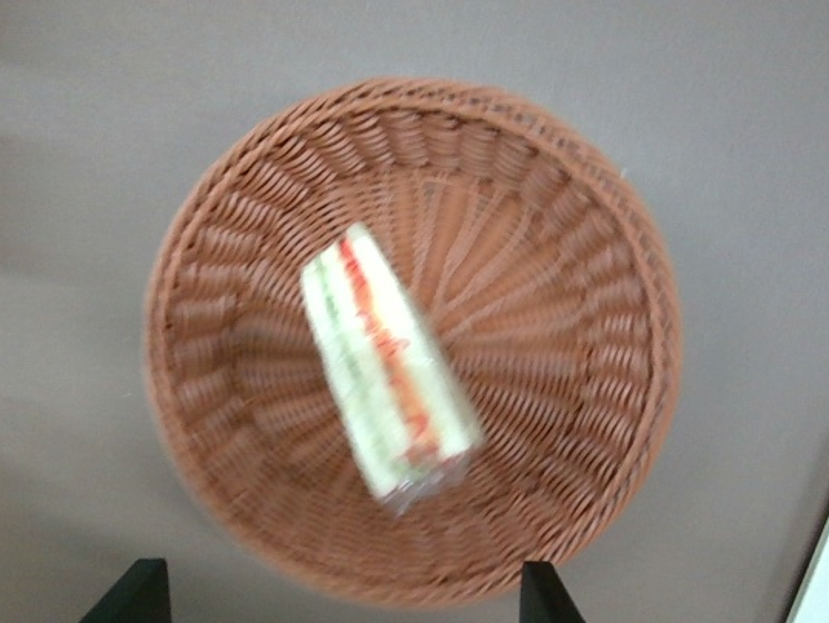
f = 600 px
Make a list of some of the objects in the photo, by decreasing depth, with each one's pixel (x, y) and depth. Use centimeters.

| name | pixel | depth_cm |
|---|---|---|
| brown wicker basket | [544, 278] | 35.1 |
| wrapped sandwich | [412, 431] | 26.1 |

